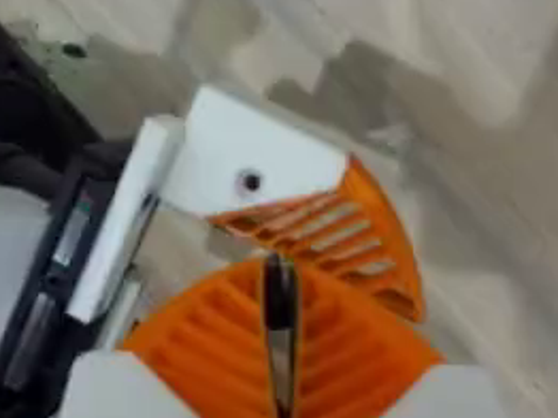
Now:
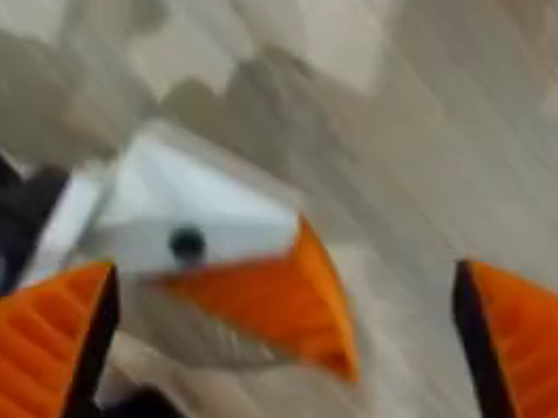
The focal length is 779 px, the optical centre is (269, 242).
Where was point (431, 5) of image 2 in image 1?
out of view
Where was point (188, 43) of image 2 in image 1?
[281, 47]
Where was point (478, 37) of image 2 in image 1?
[553, 24]
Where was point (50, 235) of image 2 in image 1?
[129, 177]
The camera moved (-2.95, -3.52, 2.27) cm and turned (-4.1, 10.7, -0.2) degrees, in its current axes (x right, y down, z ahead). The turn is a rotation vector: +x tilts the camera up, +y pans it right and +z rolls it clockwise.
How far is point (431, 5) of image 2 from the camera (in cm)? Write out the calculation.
In image 1: out of view, so can't triangulate
Estimated depth ≈ 34.2 cm
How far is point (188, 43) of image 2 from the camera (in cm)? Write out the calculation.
In image 1: (281, 47)
Lens distortion: small
Corrected for the turn = (281, 47) rotated by (4.1, -10.7, 0.2) degrees = (134, -17)
Disparity in y = -17 − 43 = -60 px
Pixels from centre = -17 − 242 = -259 px
Depth = (focal length × move down − pixels from centre × move ahead) ÷ disparity = (779 × (-3.52) − (-259) × 2.27) ÷ (-60) = (-2742.08 − (-587.93)) ÷ (-60) = -2154.15 ÷ (-60) = 35.9 cm
